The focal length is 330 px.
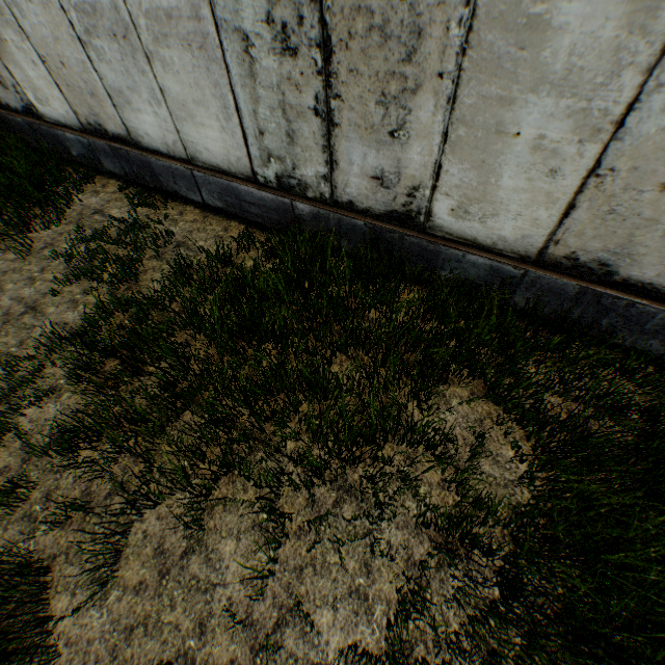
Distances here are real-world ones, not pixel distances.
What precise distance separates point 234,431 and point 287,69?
373cm

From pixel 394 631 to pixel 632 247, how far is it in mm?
3723

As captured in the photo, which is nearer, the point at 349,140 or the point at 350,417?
the point at 350,417

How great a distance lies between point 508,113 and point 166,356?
157 inches

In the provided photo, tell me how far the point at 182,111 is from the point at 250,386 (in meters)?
3.72

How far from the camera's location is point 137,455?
338 cm

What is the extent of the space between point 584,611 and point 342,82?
4771mm

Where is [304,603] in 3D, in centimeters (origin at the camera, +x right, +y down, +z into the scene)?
(-23, 223, 274)

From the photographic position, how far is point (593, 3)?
2059 mm

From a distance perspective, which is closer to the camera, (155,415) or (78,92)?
(155,415)

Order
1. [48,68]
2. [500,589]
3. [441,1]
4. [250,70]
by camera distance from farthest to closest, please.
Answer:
1. [48,68]
2. [250,70]
3. [500,589]
4. [441,1]

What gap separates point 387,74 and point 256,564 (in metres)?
4.42

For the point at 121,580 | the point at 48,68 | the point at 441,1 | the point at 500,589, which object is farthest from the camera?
the point at 48,68

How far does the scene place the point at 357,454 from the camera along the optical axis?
11.1ft

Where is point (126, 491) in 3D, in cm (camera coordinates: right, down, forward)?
(-193, 149, 311)

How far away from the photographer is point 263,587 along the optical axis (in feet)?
9.21

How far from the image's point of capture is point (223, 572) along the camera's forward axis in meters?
2.88

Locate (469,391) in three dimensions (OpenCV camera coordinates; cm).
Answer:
(152, 65, 370)

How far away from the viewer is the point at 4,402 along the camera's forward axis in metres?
3.90

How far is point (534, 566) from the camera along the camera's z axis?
280cm

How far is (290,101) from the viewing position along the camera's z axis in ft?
11.5

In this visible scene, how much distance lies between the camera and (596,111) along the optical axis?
2420 millimetres

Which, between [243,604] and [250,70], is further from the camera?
[250,70]
